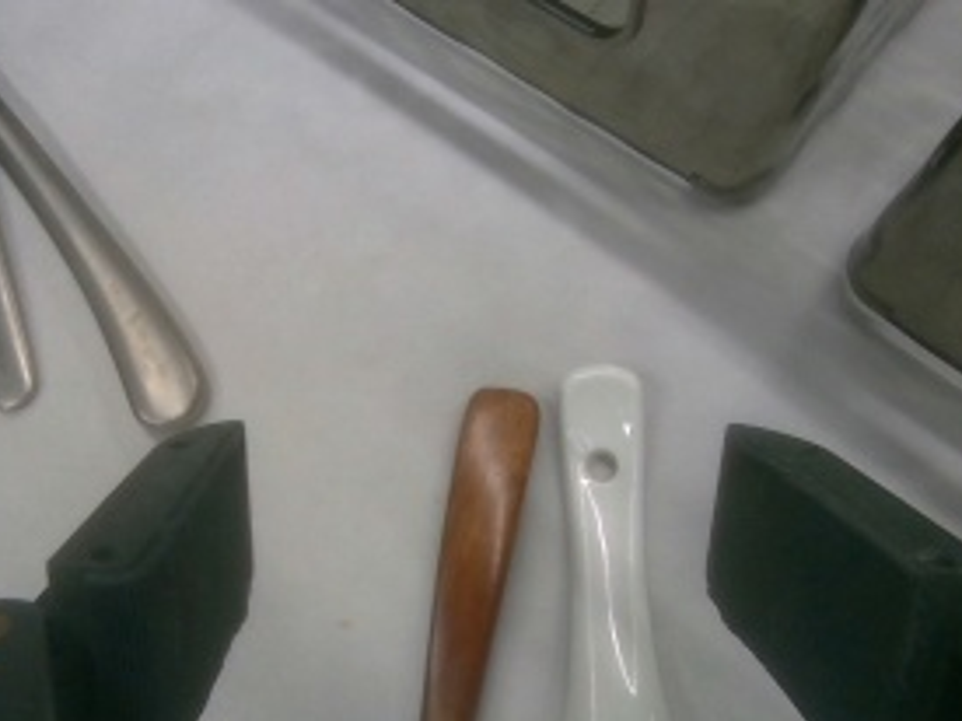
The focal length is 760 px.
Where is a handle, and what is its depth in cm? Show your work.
Pixel: (498, 435)
Edges: (434, 609), (496, 622)
Apparent span = sqrt((496 - 434)**2 + (622 - 609)**2) = 63 px
Real span ~ 1.3 cm
Depth = focal length * real span / apparent span = 760 * 1.3 / 63 = 15.7 cm
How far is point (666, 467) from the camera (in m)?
0.160
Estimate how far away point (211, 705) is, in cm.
16.4
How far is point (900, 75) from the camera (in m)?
0.171
